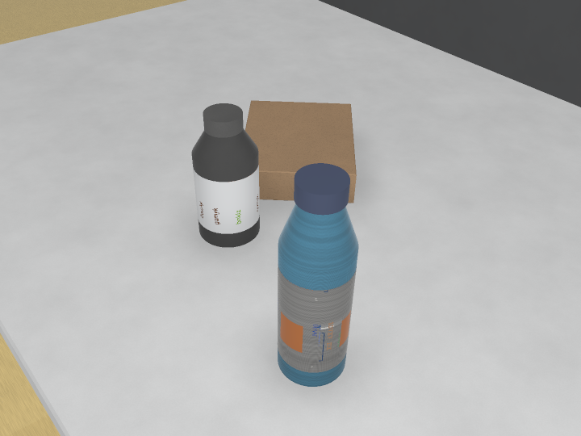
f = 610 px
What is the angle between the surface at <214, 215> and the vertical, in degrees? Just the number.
0
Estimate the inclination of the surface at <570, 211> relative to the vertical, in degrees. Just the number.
90
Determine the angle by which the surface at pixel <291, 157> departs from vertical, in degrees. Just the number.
90
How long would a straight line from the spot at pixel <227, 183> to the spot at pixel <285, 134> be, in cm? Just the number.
14.2
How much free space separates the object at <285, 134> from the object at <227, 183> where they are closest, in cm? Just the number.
1.6
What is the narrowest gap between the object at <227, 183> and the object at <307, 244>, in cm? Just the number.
10.6
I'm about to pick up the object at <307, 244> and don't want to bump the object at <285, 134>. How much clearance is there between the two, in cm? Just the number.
15.6
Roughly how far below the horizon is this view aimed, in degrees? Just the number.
38
